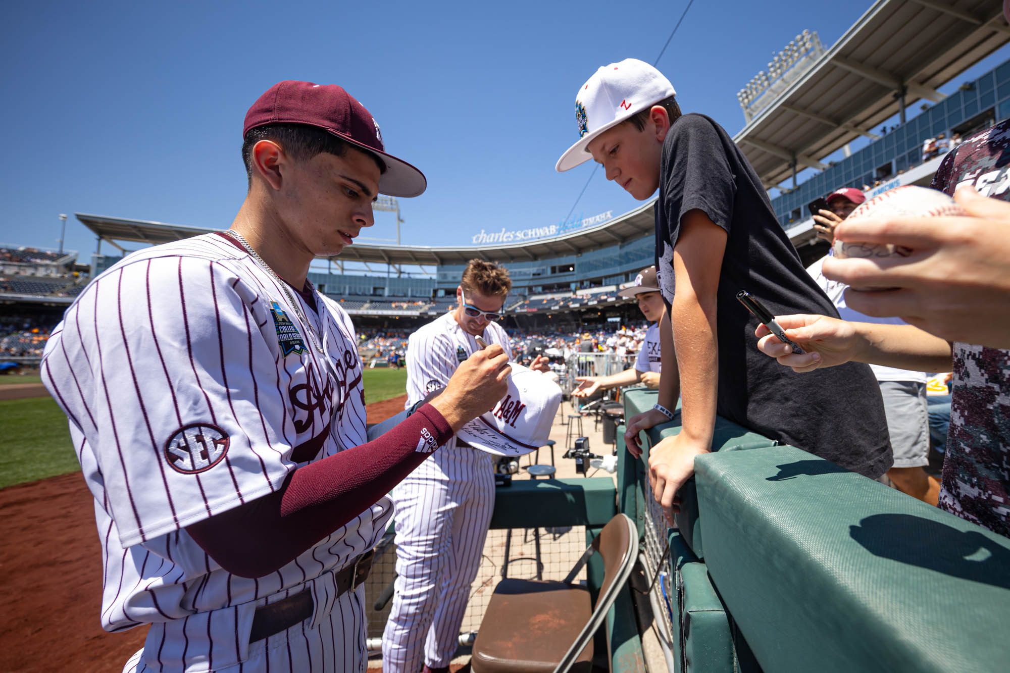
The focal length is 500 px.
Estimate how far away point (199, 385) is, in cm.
47.1
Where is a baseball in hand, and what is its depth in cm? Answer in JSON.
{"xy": [896, 209], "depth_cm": 29.6}
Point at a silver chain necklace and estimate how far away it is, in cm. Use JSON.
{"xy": [285, 290], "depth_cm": 66.1}
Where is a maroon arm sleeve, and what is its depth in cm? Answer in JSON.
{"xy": [317, 499], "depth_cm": 50.7}
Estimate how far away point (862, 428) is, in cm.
60.9
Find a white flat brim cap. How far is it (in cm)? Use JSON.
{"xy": [612, 103], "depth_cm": 72.6}
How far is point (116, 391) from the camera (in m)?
0.461
